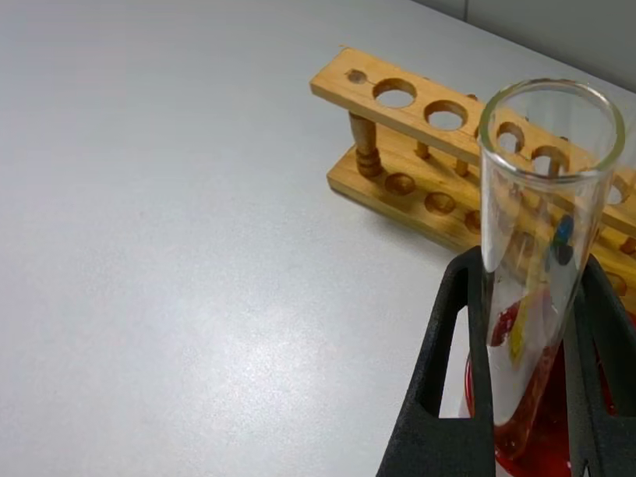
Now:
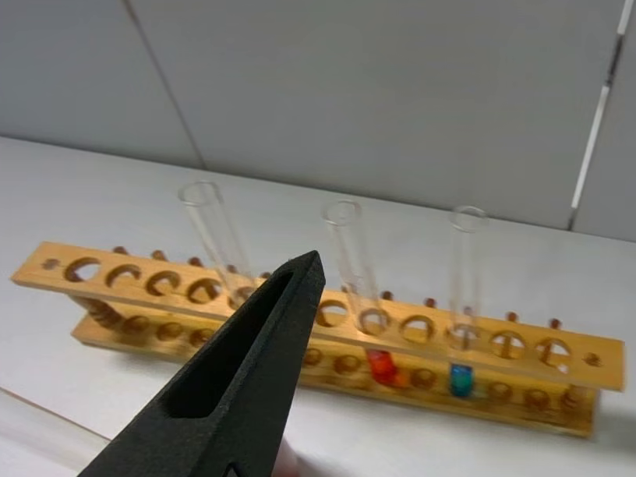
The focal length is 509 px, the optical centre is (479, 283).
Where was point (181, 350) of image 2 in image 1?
[453, 230]
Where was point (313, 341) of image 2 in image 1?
[616, 265]
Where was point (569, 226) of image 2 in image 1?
out of view
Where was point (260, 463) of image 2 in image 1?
on the gripper
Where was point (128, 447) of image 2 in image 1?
on the gripper
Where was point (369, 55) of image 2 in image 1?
out of view
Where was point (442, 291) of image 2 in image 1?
out of view
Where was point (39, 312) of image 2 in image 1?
[284, 140]
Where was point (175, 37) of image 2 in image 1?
out of view
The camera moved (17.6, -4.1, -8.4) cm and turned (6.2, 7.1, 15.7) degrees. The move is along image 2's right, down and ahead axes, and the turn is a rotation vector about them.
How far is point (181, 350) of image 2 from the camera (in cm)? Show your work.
Same point in image 1: (453, 230)
Lens distortion: small
Without the rotation = (453, 230) rotated by (-6.2, -7.1, -15.7) degrees = (384, 302)
Disparity in x = 384 - 181 = 203 px
Pixels from centre = 384 - 479 = -95 px
Depth = (focal length * move right - pixels from centre * move ahead) / disparity = (509 * 17.6 - (-95) * (-8.4)) / 203 = (8958.4 - 798) / 203 = 8160.4 / 203 = 40.2 cm
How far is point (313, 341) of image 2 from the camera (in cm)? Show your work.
Same point in image 1: (616, 265)
Lens distortion: small
Without the rotation = (616, 265) rotated by (-6.2, -7.1, -15.7) degrees = (549, 292)
Disparity in x = 549 - 313 = 236 px
Pixels from centre = 549 - 479 = 70 px
Depth = (focal length * move right - pixels from centre * move ahead) / disparity = (509 * 17.6 - 70 * (-8.4)) / 236 = (8958.4 - (-588)) / 236 = 9546.4 / 236 = 40.5 cm
